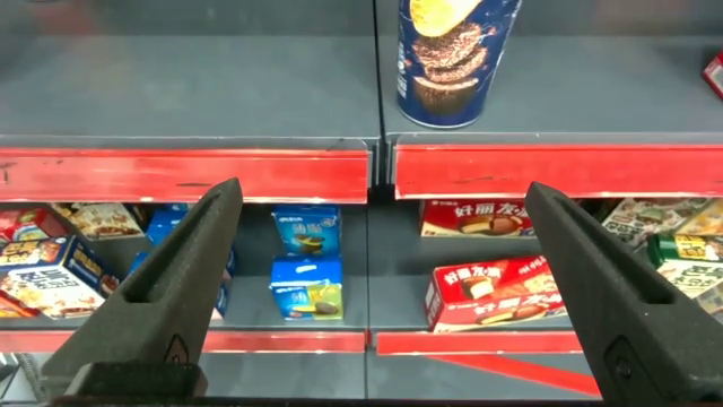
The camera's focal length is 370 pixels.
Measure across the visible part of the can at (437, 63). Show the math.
Physical size ≈ 6.2 cm
Edge pixels: (398, 63), (497, 63)
Size in the image = 497 - 398 = 99 px
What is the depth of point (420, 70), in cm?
23.0
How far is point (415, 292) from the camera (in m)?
0.614
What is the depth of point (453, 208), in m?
0.610
